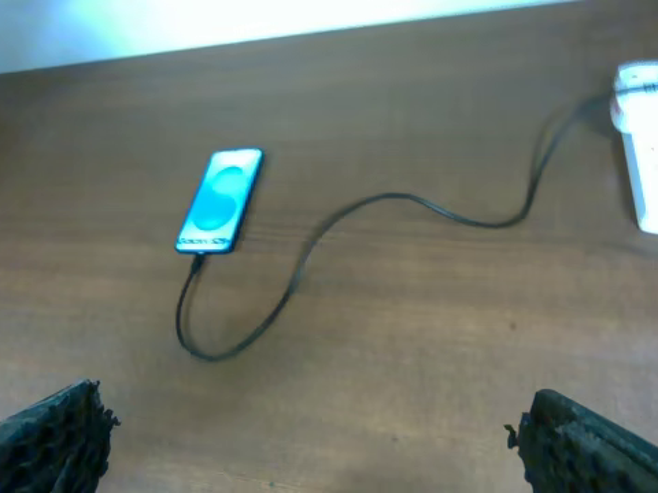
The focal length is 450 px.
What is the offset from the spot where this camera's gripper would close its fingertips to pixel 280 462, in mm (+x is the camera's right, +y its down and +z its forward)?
(-38, 143, 269)

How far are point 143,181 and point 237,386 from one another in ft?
1.147

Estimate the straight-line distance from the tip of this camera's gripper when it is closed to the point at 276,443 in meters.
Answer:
0.312

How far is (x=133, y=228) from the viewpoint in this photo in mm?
564

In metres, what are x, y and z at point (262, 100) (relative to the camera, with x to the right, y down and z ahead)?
(-0.099, -0.217, 0.656)

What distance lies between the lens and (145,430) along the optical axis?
1.331 ft

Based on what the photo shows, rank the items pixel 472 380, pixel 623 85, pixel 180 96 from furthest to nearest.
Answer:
pixel 180 96 > pixel 623 85 > pixel 472 380

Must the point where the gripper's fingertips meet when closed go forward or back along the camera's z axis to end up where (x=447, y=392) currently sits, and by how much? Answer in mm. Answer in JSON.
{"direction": "forward", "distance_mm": 271}

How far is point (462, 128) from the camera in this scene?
20.88 inches

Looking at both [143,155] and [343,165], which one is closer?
[343,165]

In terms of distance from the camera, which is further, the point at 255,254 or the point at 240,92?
the point at 240,92

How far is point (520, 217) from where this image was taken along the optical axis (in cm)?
44.3

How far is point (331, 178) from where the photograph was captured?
532mm

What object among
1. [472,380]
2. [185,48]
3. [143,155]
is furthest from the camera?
[185,48]

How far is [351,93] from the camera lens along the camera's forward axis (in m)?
0.617

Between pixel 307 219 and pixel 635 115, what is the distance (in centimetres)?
33.8

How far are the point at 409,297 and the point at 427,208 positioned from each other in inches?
4.23

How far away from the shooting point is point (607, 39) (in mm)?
560

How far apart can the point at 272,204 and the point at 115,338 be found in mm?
228

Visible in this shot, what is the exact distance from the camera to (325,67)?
2.186 feet

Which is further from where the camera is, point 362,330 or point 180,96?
point 180,96

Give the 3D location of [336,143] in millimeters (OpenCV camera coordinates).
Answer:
(9, -132, 567)

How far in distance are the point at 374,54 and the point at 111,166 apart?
16.74 inches

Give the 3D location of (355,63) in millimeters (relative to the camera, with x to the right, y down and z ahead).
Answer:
(39, -270, 655)

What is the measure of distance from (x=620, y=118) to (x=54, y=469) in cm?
51.7

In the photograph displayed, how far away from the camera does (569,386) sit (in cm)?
34.8

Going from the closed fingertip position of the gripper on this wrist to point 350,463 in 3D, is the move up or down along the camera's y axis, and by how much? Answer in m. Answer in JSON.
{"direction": "down", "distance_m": 0.137}
